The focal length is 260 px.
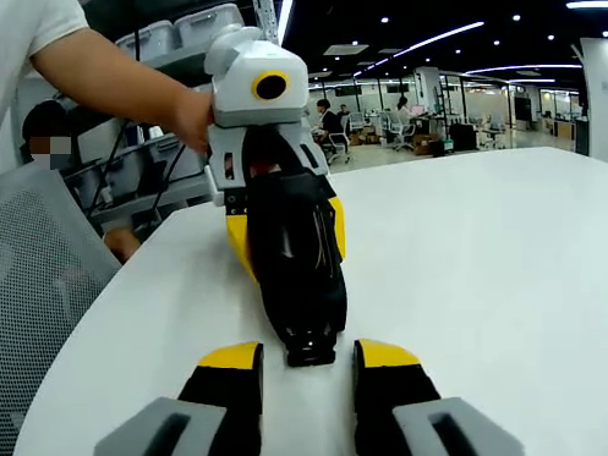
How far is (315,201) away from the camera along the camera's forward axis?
134mm

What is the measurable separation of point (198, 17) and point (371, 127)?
4.967 metres

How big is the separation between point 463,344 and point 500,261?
9.4 centimetres

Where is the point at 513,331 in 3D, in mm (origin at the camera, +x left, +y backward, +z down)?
(-116, -101, 60)

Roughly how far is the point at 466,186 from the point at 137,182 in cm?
136.0

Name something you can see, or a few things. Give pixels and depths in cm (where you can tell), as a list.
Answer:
- tape measure (296,247): 12.9 cm
- grey mesh chair (1,284)

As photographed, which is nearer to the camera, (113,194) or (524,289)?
(524,289)

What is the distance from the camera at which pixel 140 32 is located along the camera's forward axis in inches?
29.18

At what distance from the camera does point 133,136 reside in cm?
211.0

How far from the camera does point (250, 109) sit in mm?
184

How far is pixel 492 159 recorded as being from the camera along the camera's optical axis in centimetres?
46.0

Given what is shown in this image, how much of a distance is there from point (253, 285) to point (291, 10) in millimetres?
3786

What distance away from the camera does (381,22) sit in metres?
3.370

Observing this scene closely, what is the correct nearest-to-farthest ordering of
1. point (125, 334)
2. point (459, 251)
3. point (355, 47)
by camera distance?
point (125, 334)
point (459, 251)
point (355, 47)

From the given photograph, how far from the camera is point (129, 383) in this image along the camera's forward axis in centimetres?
11.1

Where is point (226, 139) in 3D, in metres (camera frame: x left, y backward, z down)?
(0.064, -0.198, -0.072)

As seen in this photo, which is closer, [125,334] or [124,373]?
[124,373]

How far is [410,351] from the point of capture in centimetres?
11.6
